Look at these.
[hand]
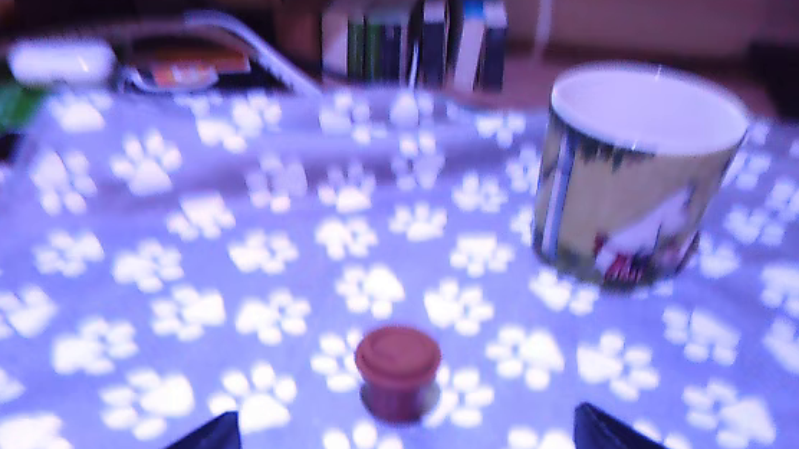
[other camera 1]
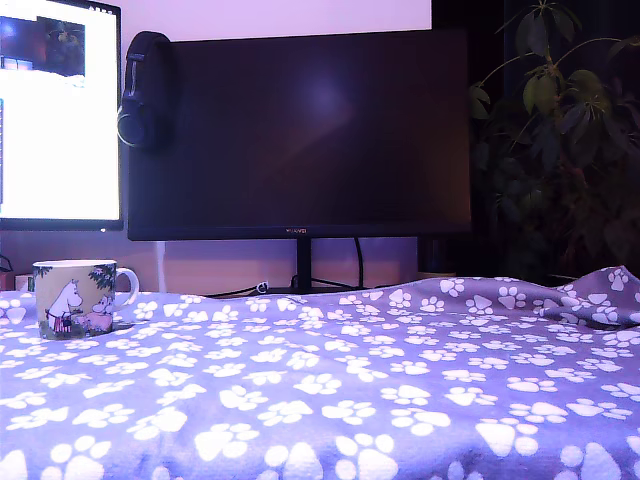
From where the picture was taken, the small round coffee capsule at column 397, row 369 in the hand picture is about 8.9 inches away.
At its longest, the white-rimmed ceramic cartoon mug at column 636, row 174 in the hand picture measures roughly 4.3 inches.
